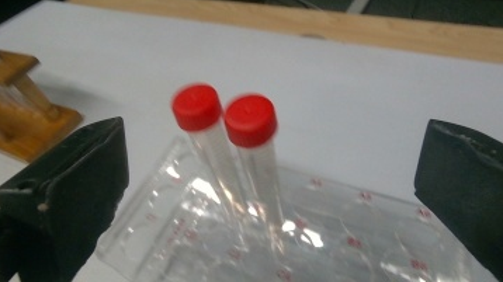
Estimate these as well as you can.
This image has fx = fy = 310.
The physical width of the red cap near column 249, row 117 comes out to two centimetres.
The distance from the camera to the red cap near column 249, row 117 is twelve centimetres.
